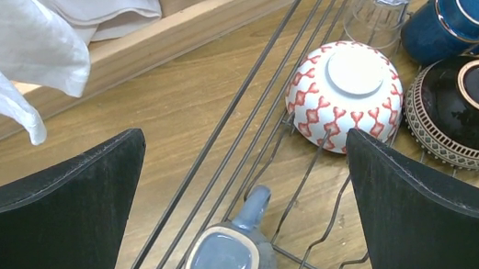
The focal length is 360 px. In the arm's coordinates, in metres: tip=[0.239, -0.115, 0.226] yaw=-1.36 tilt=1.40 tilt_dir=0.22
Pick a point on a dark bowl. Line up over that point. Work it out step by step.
Dark bowl: at (469, 110)
Going straight down, the gripper lands at: (256, 206)
Error right in the image ≈ 0.177 m
Error up in the image ≈ 0.077 m
Image right, in the arm's axes = (cos(yaw), sin(yaw)) = (cos(-1.36), sin(-1.36)) = (0.209, -0.978)
Image up, in the arm's axes = (-sin(yaw), cos(yaw)) = (0.978, 0.209)
Move = error right × image right + error up × image up = 0.177 × (0.209, -0.978) + 0.077 × (0.978, 0.209) = (0.112, -0.157) m
Target = tip + move = (0.239, -0.115) + (0.112, -0.157) = (0.351, -0.272) m
Length of the move = √(0.112² + (-0.157)²) = 0.193 m
Lined up to begin with (within 0.02 m)? 0.193 ≥ 0.02, so no
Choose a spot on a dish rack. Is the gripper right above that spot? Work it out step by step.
Dish rack: at (254, 147)
Going straight down, the gripper lands at: (256, 206)
Error right in the image ≈ -0.006 m
Error up in the image ≈ 0.078 m
Image right, in the arm's axes = (cos(yaw), sin(yaw)) = (cos(-1.36), sin(-1.36)) = (0.209, -0.978)
Image up, in the arm's axes = (-sin(yaw), cos(yaw)) = (0.978, 0.209)
Move = error right × image right + error up × image up = -0.006 × (0.209, -0.978) + 0.078 × (0.978, 0.209) = (0.075, 0.022) m
Target = tip + move = (0.239, -0.115) + (0.075, 0.022) = (0.314, -0.093) m
Length of the move = √(0.075² + 0.022²) = 0.078 m
Lined up (within 0.02 m)? 0.078 ≥ 0.02, so no
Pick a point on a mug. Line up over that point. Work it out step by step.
Mug: at (454, 24)
Going straight down, the gripper lands at: (256, 206)
Error right in the image ≈ 0.180 m
Error up in the image ≈ 0.157 m
Image right, in the arm's axes = (cos(yaw), sin(yaw)) = (cos(-1.36), sin(-1.36)) = (0.209, -0.978)
Image up, in the arm's axes = (-sin(yaw), cos(yaw)) = (0.978, 0.209)
Move = error right × image right + error up × image up = 0.180 × (0.209, -0.978) + 0.157 × (0.978, 0.209) = (0.191, -0.143) m
Target = tip + move = (0.239, -0.115) + (0.191, -0.143) = (0.430, -0.258) m
Length of the move = √(0.191² + (-0.143)²) = 0.239 m
Lined up to begin with (within 0.02 m)? 0.239 ≥ 0.02, so no
